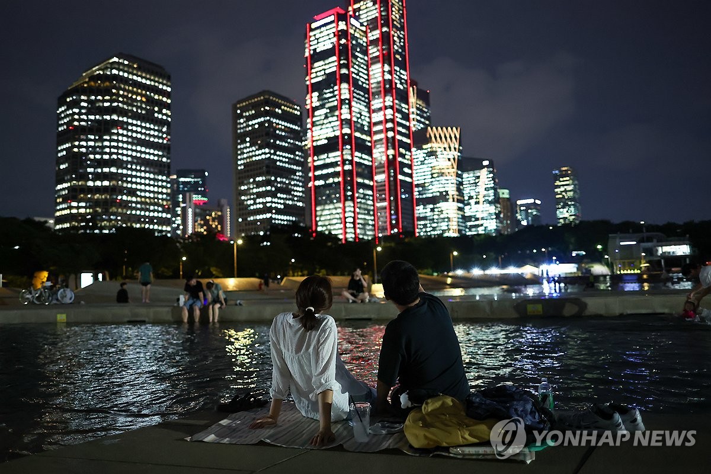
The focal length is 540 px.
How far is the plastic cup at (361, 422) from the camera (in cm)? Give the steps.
Edge pixels: (360, 402), (360, 442)
Physical size parallel to the image plane ≈ 30.1 cm
Size in the image = 442 - 402 = 40 px
Depth = focal length × physical size / size in the image = 540 × 30.1 / 40 = 406.4 cm
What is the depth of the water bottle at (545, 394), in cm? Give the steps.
Edge pixels: (545, 377), (549, 409)
Physical size parallel to the image plane ≈ 26.2 cm
Size in the image = √((549 - 545)² + (409 - 377)²) = 32 px
Depth = focal length × physical size / size in the image = 540 × 26.2 / 32 = 442.1 cm
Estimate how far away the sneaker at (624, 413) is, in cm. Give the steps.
Edge pixels: (604, 405), (644, 429)
Physical size parallel to the image plane ≈ 34.2 cm
Size in the image = √((644 - 604)² + (429 - 405)²) = 47 px
Depth = focal length × physical size / size in the image = 540 × 34.2 / 47 = 392.9 cm
